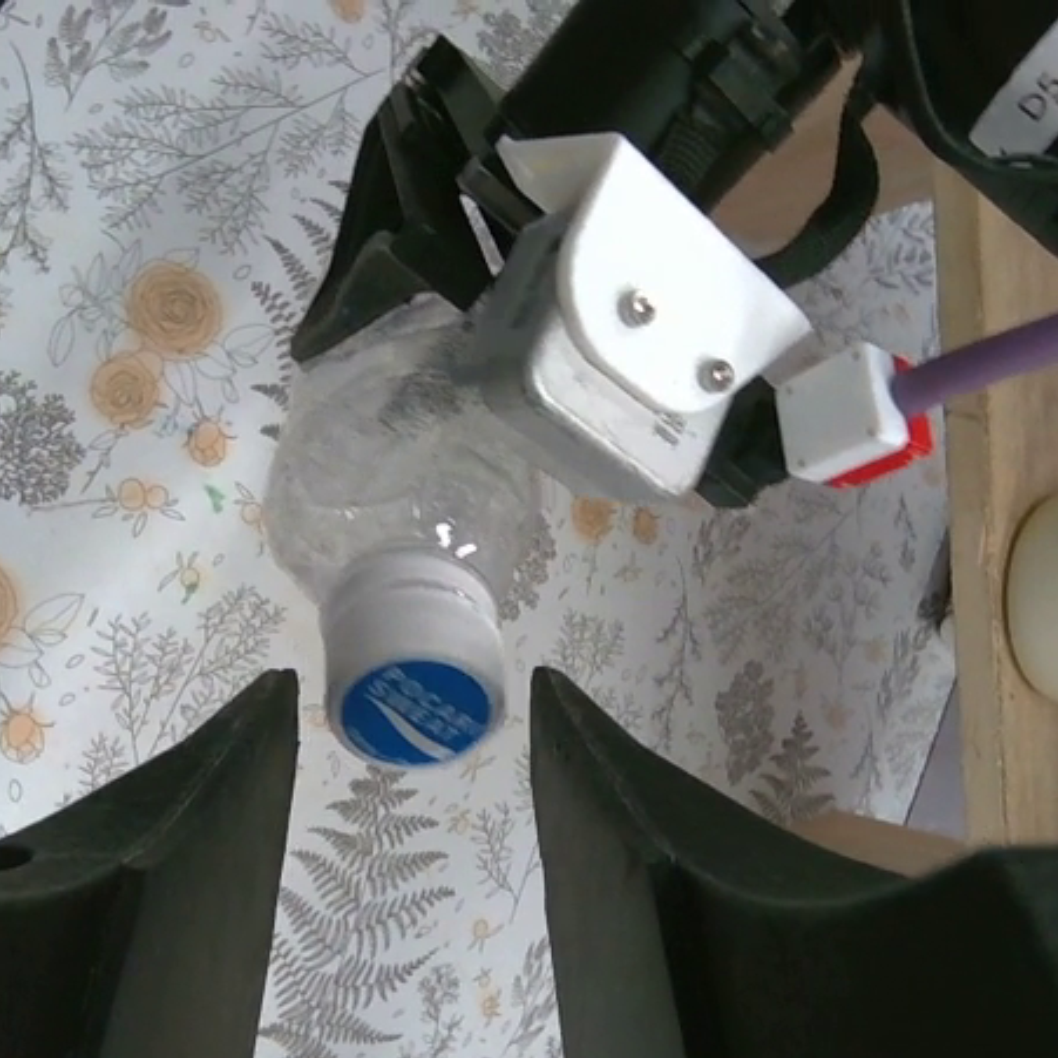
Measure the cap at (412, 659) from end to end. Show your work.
True size ≈ 3.7 cm
Endpoints: (412, 550), (412, 765)
Size in the image = 765 - 550 = 215 px
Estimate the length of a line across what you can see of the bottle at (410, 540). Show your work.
True size ≈ 5.2 cm
Endpoints: (296, 579), (538, 497)
Size in the image = √((538 - 296)² + (579 - 497)²) = 256 px
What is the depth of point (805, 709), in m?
0.59
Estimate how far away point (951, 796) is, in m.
0.67
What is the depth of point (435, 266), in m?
0.19
